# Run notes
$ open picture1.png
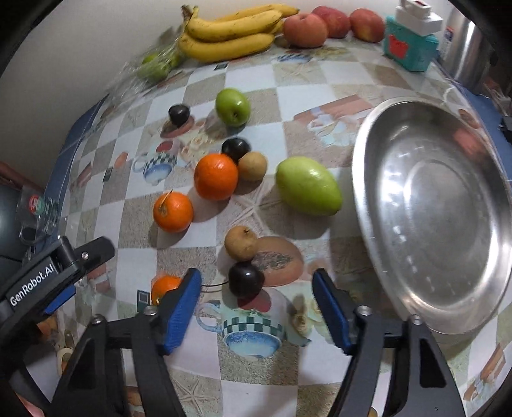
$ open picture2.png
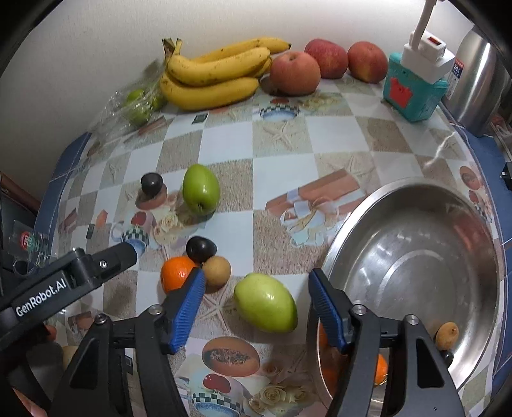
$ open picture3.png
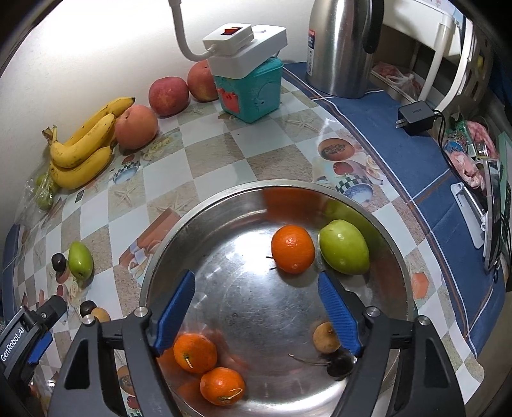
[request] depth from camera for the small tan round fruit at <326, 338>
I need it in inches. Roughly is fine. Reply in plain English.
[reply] Approximately 5 inches.
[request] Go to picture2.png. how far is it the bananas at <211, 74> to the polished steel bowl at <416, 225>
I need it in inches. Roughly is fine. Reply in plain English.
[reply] ~12 inches
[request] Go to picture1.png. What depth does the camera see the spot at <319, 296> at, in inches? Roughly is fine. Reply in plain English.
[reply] I'd estimate 4 inches.
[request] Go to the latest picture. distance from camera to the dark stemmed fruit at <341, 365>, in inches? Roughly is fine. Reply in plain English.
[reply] 5 inches.
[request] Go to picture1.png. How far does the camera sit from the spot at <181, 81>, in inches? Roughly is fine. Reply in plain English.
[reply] The depth is 10 inches.
